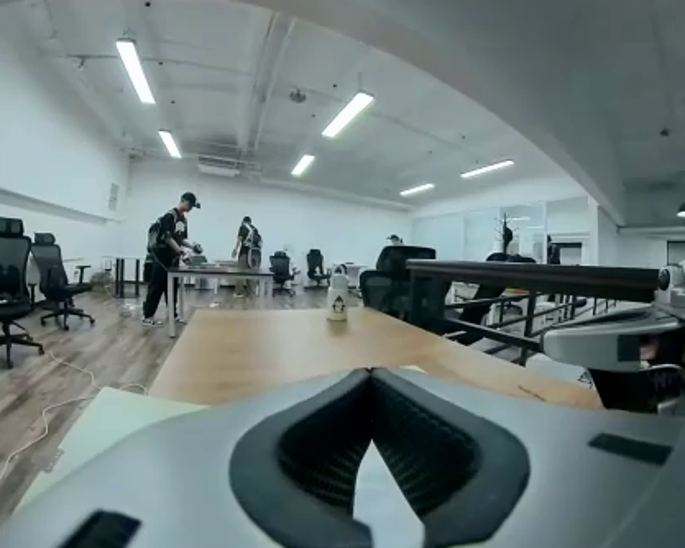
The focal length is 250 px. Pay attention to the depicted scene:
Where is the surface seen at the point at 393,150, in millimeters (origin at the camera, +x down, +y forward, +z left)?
(-2843, 5186, -1146)

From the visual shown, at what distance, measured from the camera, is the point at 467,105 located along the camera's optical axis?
339.8 cm

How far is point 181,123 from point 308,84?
8.957ft

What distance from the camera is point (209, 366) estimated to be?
51.7 centimetres

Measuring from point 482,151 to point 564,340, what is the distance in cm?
611.5

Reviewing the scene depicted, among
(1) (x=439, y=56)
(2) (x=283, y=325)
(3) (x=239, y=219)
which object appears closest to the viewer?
(2) (x=283, y=325)

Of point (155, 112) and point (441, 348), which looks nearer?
point (441, 348)

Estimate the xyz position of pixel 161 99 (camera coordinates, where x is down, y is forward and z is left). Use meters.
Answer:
(-2.844, 3.110, 3.106)

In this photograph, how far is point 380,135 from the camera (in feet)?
15.472

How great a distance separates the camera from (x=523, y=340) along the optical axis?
2.111ft

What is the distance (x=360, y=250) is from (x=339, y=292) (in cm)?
566.7

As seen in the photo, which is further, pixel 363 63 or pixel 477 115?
pixel 477 115

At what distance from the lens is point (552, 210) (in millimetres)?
4301

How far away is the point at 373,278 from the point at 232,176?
5.843 meters

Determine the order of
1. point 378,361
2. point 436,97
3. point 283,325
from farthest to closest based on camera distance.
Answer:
point 436,97 → point 283,325 → point 378,361

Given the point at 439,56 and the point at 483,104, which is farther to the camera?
the point at 483,104

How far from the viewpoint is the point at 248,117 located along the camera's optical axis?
402.7 centimetres

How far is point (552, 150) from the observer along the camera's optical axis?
1.882 meters

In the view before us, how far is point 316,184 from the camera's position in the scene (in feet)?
21.086

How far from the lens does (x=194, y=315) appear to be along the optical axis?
0.883 meters

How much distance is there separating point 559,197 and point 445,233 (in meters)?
2.772

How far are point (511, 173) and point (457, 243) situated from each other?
2.152 meters

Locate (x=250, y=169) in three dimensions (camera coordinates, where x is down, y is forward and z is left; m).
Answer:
(-2.568, 5.729, 2.330)
